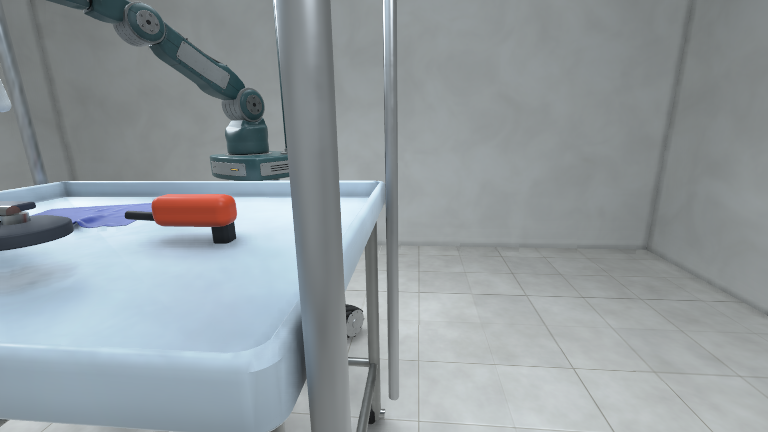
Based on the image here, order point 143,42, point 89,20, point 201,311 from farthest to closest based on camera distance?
point 89,20
point 143,42
point 201,311

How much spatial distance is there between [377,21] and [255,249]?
228.9 centimetres

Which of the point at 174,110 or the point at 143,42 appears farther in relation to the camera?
the point at 174,110

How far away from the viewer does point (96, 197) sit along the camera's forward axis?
40.81 inches

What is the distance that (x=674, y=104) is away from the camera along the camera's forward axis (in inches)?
91.02

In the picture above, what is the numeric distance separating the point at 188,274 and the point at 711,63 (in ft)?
9.374

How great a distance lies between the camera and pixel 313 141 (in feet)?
0.698

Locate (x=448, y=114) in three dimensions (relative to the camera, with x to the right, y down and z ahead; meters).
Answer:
(0.465, -0.732, 2.481)

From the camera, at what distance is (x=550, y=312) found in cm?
174.7

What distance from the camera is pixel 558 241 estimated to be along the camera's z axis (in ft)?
8.646

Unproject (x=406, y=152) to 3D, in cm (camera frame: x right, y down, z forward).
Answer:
(16.9, -47.6, 257.7)

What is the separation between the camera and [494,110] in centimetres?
244.4

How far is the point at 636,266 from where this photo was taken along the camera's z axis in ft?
7.504

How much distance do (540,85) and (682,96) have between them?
88.4 cm

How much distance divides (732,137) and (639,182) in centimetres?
62.2

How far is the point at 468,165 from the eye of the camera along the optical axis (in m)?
2.557

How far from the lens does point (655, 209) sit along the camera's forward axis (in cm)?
248.8

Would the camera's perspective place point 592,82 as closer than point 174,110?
Yes

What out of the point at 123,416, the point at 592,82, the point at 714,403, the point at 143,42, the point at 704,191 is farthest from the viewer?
the point at 592,82

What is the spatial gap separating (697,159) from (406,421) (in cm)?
234.0

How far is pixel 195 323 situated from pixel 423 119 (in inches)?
92.57

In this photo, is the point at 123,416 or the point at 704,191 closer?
the point at 123,416

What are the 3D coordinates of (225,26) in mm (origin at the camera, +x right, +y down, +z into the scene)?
(-1141, -1364, 2477)
